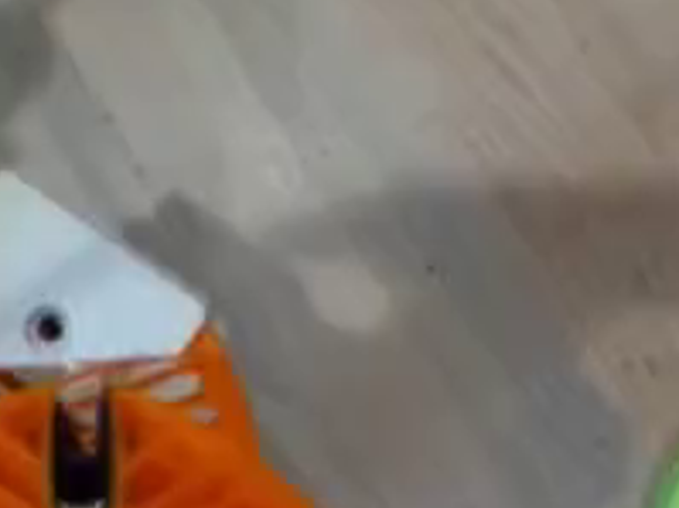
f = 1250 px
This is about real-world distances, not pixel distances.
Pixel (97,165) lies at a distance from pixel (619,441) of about 192 millimetres.
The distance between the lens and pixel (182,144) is 424 millimetres.
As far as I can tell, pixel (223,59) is 422 millimetres from the camera.
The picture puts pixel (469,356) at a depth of 423 millimetres.
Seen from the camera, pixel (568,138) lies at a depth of 421 millimetres.
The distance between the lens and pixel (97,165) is 424 millimetres.
